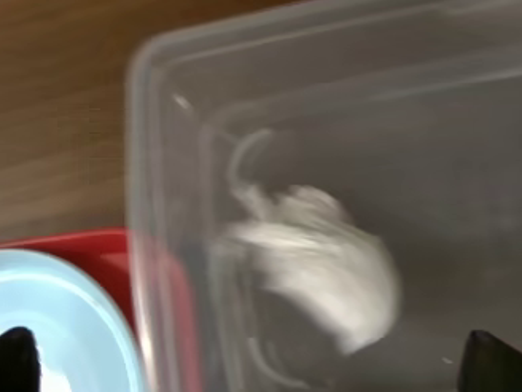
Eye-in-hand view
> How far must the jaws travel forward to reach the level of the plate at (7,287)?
Roughly 7.0 inches.
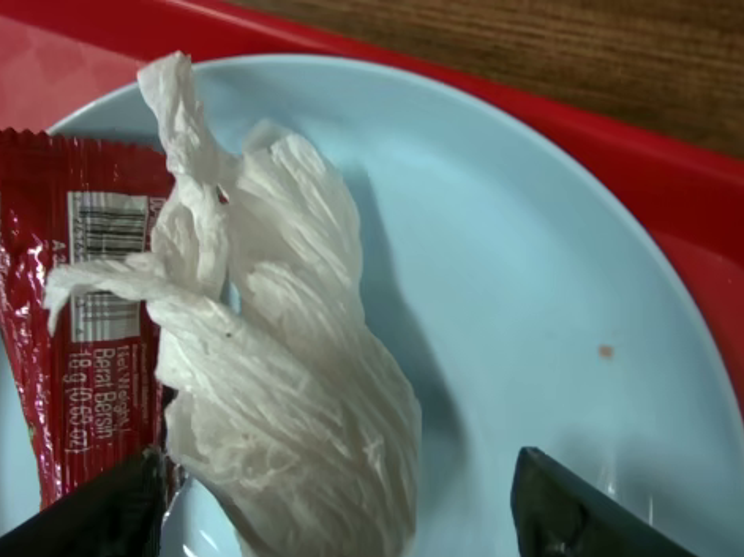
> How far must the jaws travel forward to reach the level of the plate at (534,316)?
Roughly 1.1 inches.
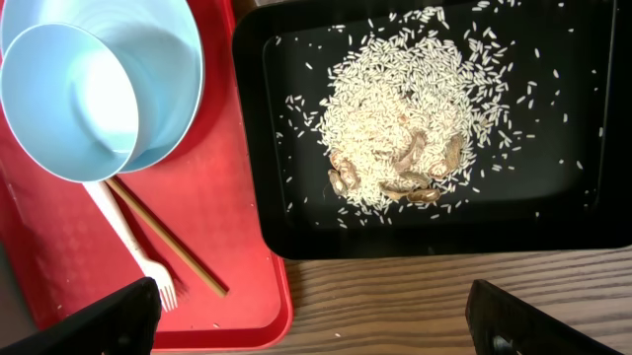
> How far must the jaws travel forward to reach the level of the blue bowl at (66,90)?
Roughly 8.6 inches.
